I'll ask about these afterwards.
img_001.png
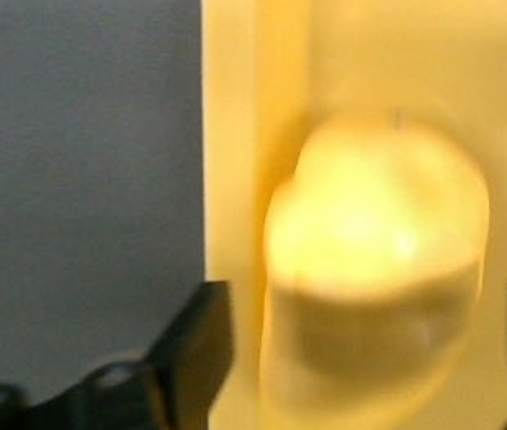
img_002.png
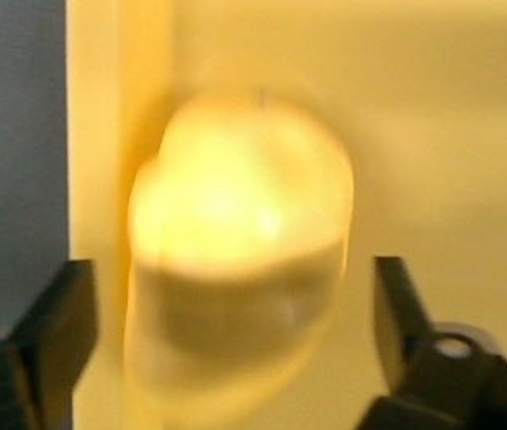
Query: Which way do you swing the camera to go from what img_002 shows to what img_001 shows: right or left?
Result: left
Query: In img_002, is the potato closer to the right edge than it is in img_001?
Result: no
